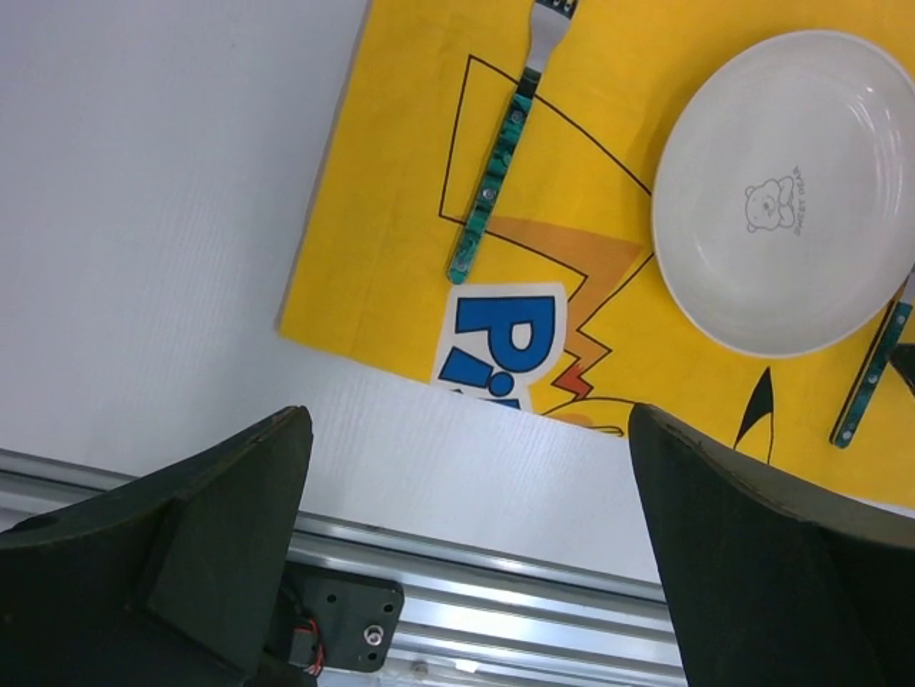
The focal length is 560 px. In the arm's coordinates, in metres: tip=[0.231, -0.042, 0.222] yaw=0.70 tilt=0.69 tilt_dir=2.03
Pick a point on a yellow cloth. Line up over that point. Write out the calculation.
Yellow cloth: at (373, 299)
Going straight down, the gripper lands at: (408, 310)
Error right in the picture ~ -0.021 m
Error up in the picture ~ 0.007 m
Picture right, in the arm's axes = (cos(yaw), sin(yaw)) = (cos(0.70), sin(0.70)) = (0.765, 0.644)
Picture up, in the arm's axes = (-sin(yaw), cos(yaw)) = (-0.644, 0.765)
Move = error right * picture right + error up * picture up = -0.021 * (0.765, 0.644) + 0.007 * (-0.644, 0.765) = (-0.021, -0.008) m
New position = tip + move = (0.231, -0.042) + (-0.021, -0.008) = (0.210, -0.050) m
Distance to move = sqrt((-0.021)**2 + (-0.008)**2) = 0.022 m
Lined up to begin with (within 0.02 m)? 0.022 >= 0.02, so no
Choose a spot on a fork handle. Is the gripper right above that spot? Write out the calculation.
Fork handle: at (519, 108)
Going straight down, the gripper lands at: (408, 310)
Error right in the picture ~ 0.067 m
Error up in the picture ~ 0.118 m
Picture right, in the arm's axes = (cos(yaw), sin(yaw)) = (cos(0.70), sin(0.70)) = (0.765, 0.644)
Picture up, in the arm's axes = (-sin(yaw), cos(yaw)) = (-0.644, 0.765)
Move = error right * picture right + error up * picture up = 0.067 * (0.765, 0.644) + 0.118 * (-0.644, 0.765) = (-0.025, 0.133) m
New position = tip + move = (0.231, -0.042) + (-0.025, 0.133) = (0.206, 0.091) m
Distance to move = sqrt((-0.025)**2 + 0.133**2) = 0.135 m
Lined up (within 0.02 m)? 0.135 >= 0.02, so no
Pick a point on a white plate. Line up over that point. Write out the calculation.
White plate: at (782, 206)
Going straight down, the gripper lands at: (408, 310)
Error right in the picture ~ 0.249 m
Error up in the picture ~ 0.062 m
Picture right, in the arm's axes = (cos(yaw), sin(yaw)) = (cos(0.70), sin(0.70)) = (0.765, 0.644)
Picture up, in the arm's axes = (-sin(yaw), cos(yaw)) = (-0.644, 0.765)
Move = error right * picture right + error up * picture up = 0.249 * (0.765, 0.644) + 0.062 * (-0.644, 0.765) = (0.151, 0.208) m
New position = tip + move = (0.231, -0.042) + (0.151, 0.208) = (0.382, 0.166) m
Distance to move = sqrt(0.151**2 + 0.208**2) = 0.257 m
Lined up to begin with (within 0.02 m)? 0.257 >= 0.02, so no
